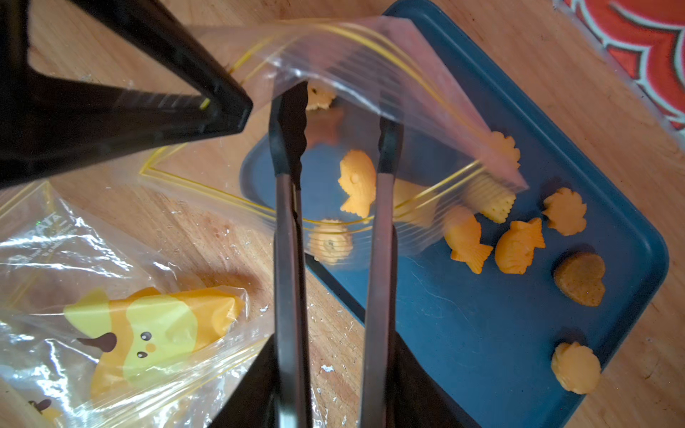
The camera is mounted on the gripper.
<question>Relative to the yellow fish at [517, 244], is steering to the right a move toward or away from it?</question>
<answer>Toward</answer>
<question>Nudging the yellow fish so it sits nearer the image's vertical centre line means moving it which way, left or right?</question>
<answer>Left</answer>
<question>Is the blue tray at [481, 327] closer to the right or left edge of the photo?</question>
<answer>Right</answer>
